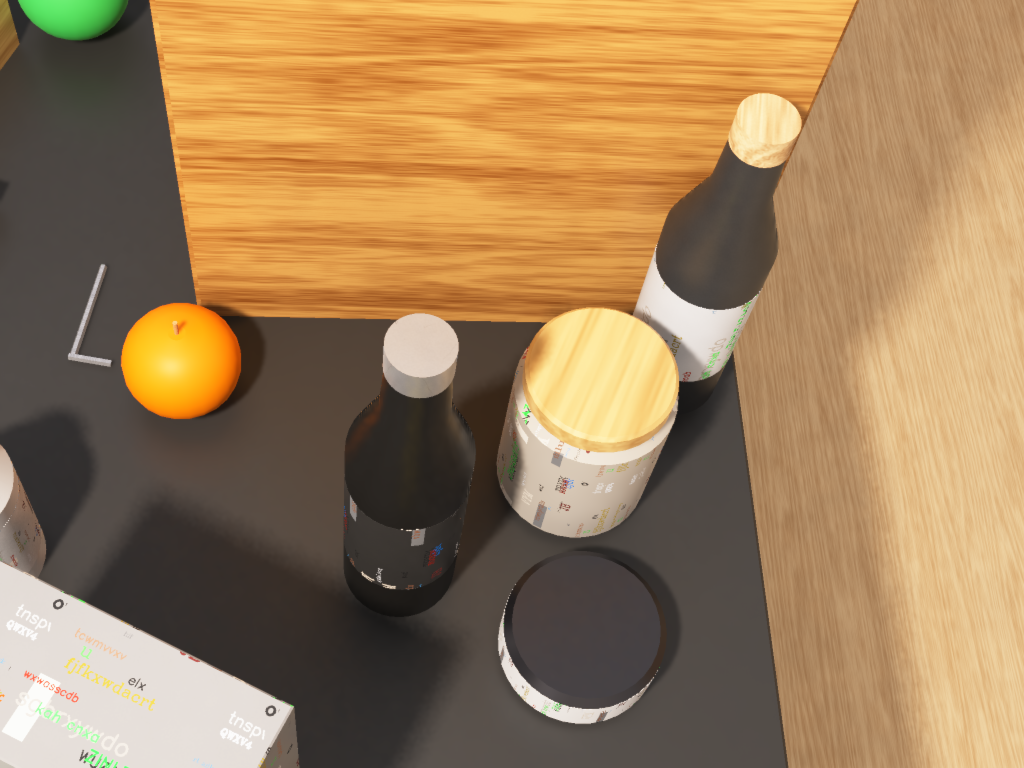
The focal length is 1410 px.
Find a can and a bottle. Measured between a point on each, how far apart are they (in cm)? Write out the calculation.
Can: pixel (581, 637), depth: about 71.9 cm
Bottle: pixel (719, 248), depth: about 69.7 cm
Gap in the image plane: about 20.7 cm
Depth gap = 71.9 - 69.7 = 2.2 cm
Distance = sqrt(gap in the image plane^2 + depth gap^2) = sqrt(20.7^2 + 2.2^2) = 20.8 cm
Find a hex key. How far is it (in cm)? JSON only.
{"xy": [85, 322], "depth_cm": 81.4}
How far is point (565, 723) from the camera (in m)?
0.732
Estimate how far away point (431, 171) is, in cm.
72.0
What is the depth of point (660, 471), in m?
0.811
